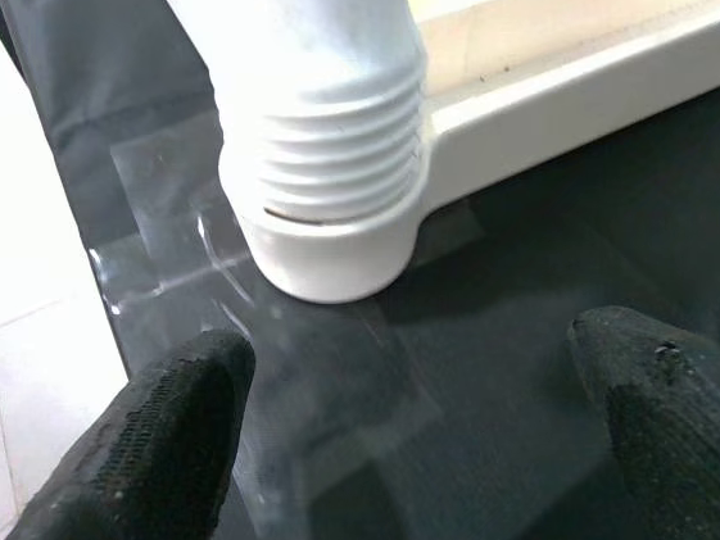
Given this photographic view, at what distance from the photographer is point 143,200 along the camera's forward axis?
204 mm

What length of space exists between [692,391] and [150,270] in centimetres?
16.6

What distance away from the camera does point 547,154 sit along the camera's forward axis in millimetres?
191

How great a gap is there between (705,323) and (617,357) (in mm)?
103

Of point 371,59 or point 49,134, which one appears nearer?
point 371,59

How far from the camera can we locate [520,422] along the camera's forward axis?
5.71 inches

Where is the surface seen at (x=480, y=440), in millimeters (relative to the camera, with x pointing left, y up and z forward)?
(-33, -47, 143)

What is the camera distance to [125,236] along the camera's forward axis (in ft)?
0.64

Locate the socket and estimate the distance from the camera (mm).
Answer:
(333, 234), 142 mm

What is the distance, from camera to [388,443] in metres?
0.14

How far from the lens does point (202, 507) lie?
3.01 inches

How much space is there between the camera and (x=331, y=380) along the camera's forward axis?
15.7 centimetres

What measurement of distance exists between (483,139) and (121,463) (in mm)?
137

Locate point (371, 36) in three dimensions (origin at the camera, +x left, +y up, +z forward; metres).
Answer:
(-0.002, 0.047, 0.106)

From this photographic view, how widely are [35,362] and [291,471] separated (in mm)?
919

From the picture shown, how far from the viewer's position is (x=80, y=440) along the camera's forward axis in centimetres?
6.9

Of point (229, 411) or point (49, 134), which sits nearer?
point (229, 411)
